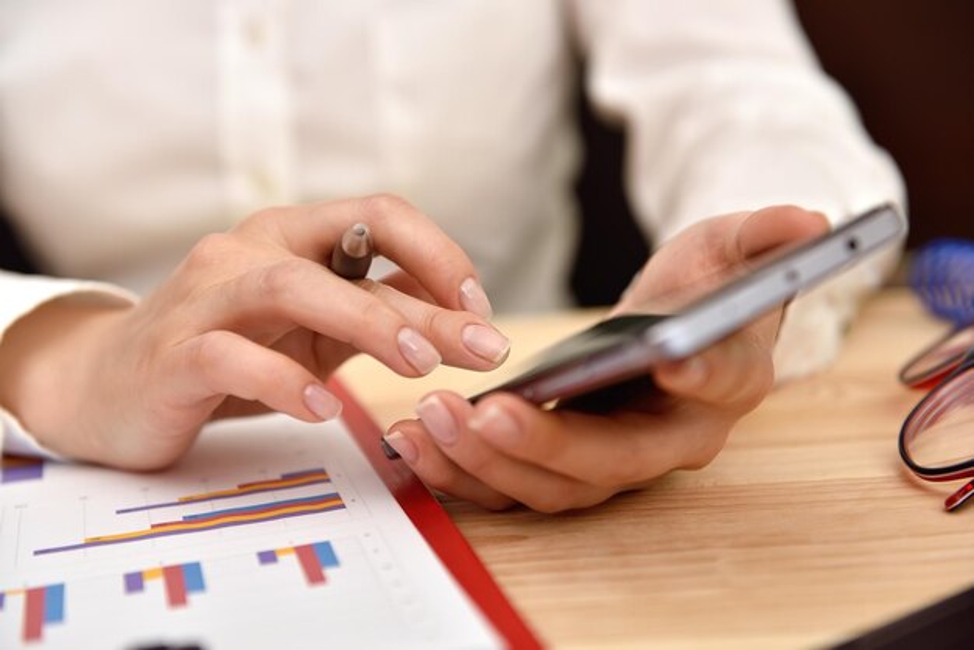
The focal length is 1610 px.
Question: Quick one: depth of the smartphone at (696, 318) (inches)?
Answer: 18.2 inches.

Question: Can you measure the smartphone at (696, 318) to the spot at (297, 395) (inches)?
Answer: 6.4 inches.

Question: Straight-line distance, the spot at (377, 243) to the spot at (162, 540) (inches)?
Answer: 5.3 inches.

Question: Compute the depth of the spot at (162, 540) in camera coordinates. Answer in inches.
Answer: 21.9 inches.

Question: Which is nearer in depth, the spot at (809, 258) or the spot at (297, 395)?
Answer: The spot at (809, 258).

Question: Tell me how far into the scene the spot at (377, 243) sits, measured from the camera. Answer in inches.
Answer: 23.8 inches.

